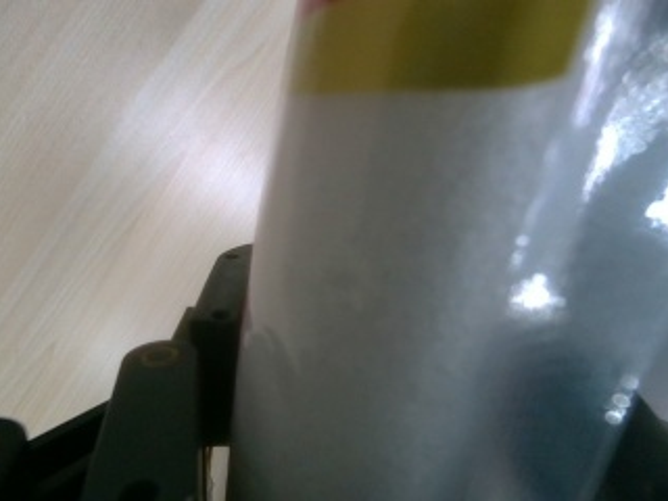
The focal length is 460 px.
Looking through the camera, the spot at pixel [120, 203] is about 10in away.
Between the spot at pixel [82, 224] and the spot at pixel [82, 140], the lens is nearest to the spot at pixel [82, 140].
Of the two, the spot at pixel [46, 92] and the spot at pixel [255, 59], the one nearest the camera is the spot at pixel [46, 92].
